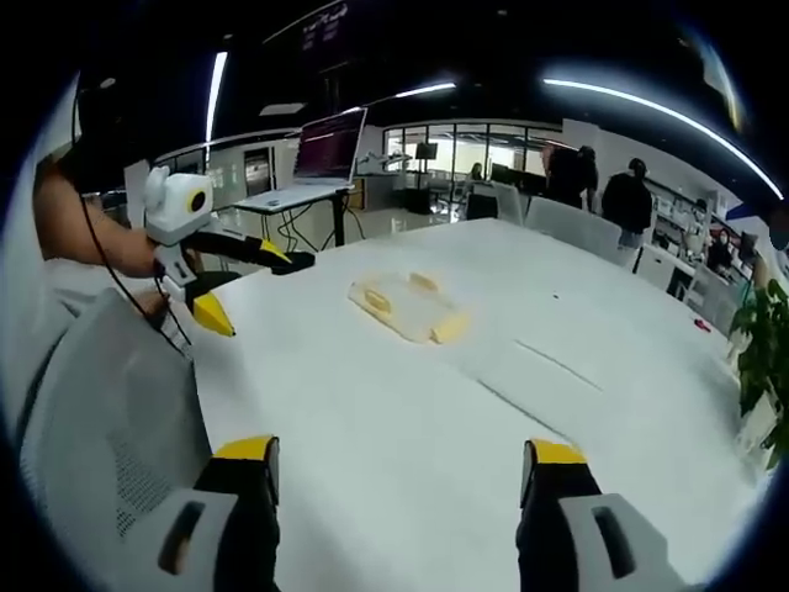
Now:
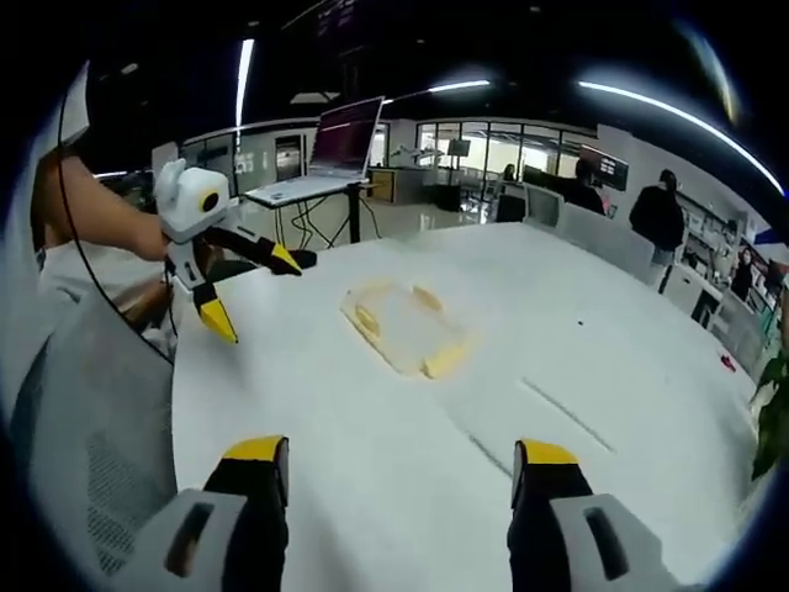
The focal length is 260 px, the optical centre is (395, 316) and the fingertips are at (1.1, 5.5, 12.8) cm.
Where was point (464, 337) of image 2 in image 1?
[460, 311]
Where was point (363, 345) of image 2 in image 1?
[373, 323]
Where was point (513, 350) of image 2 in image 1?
[504, 320]
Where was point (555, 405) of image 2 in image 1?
[549, 359]
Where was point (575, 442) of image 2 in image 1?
[570, 386]
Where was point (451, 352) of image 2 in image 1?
[452, 323]
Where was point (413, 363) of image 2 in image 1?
[423, 333]
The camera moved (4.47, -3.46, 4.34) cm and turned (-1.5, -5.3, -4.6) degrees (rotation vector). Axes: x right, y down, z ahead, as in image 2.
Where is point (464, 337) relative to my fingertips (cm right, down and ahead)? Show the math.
In image 1: (460, 311)
Lens distortion: small
Without the rotation = (460, 311) rotated by (1.5, 5.3, 4.6) degrees = (487, 310)
Shift in y = 310 - 337 = -27 px
Pixels from centre = 310 - 316 = -6 px
Depth = (focal length * move down - pixels from centre * move ahead) / shift = (260 * (-3.46) - (-6) * 4.34) / (-27) = (-899.6 - (-26.04)) / (-27) = -873.56 / (-27) = 32.4 cm
Right of the camera ≈ 8.8 cm
Down from the camera ≈ 2.7 cm
From the fingertips = (right, down, depth) - fingertips = (8.8, 2.7, 32.4) - (1.1, 5.5, 12.8) = (7.7, -2.8, 19.6) cm
Would the fingertips close on that exact spot? no
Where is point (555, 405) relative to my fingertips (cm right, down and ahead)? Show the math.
In image 1: (549, 359)
Lens distortion: too large to triangulate
Depth by eye ≈ 23.8 cm
Right of the camera ≈ 17.8 cm
Down from the camera ≈ 9.9 cm
From the fingertips = (right, down, depth) - fingertips = (17.8, 9.9, 23.8) - (1.1, 5.5, 12.8) = (16.7, 4.4, 11.0) cm
Would the fingertips close on that exact spot? no
